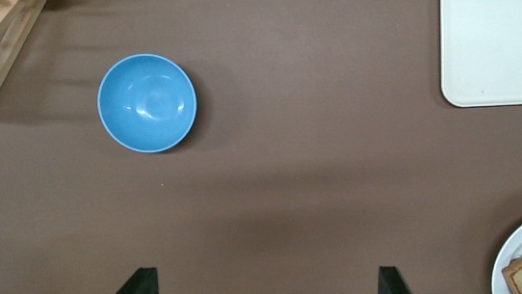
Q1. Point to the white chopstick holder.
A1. There isn't a white chopstick holder in this view.

